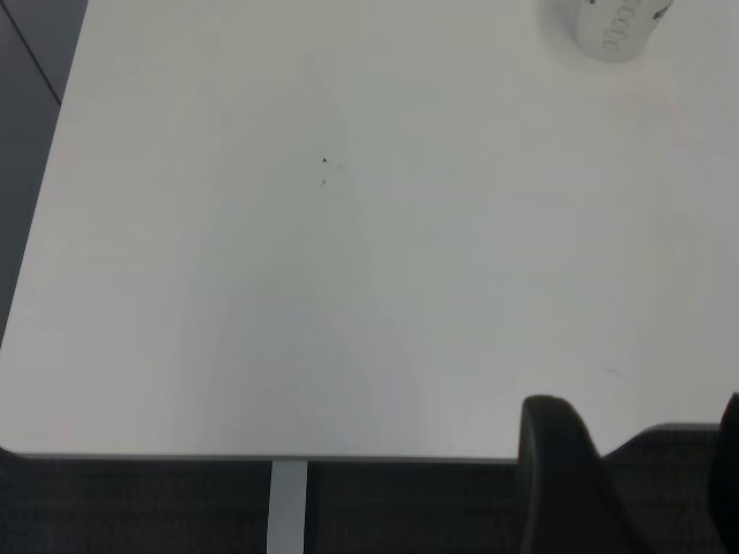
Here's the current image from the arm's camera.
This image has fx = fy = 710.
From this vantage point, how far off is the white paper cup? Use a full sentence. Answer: The image puts the white paper cup at a depth of 0.578 meters.
